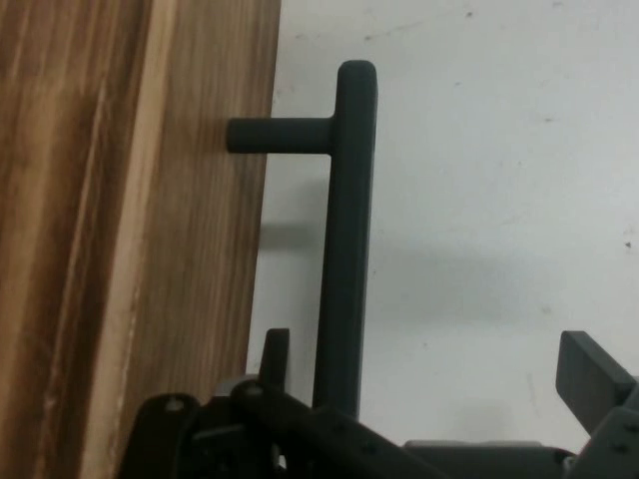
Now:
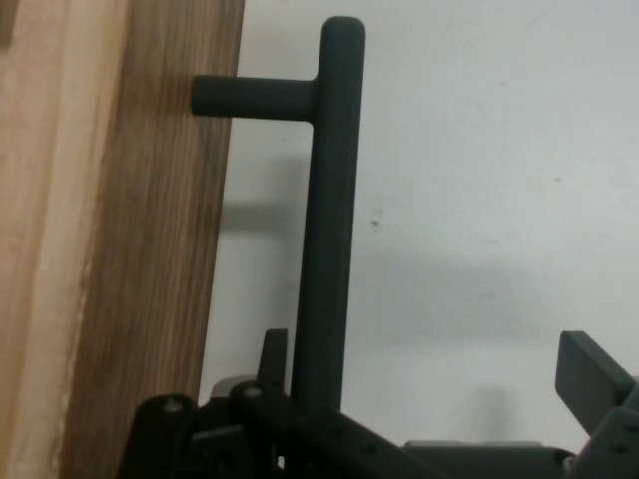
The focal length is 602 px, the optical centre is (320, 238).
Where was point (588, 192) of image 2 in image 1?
out of view
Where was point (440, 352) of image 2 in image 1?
out of view
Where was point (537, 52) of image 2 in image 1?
out of view
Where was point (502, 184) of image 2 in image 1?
out of view
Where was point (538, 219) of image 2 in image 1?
out of view
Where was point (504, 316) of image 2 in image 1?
out of view
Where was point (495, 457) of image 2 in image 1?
on the gripper
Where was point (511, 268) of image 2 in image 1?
out of view
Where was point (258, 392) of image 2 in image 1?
on the gripper
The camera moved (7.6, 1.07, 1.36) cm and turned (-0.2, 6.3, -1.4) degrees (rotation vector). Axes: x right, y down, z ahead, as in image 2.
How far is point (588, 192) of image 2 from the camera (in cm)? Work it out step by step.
In image 1: out of view, so can't triangulate
Estimated depth ≈ 24.6 cm
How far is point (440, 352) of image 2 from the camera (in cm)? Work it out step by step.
In image 1: out of view, so can't triangulate
Estimated depth ≈ 23.6 cm
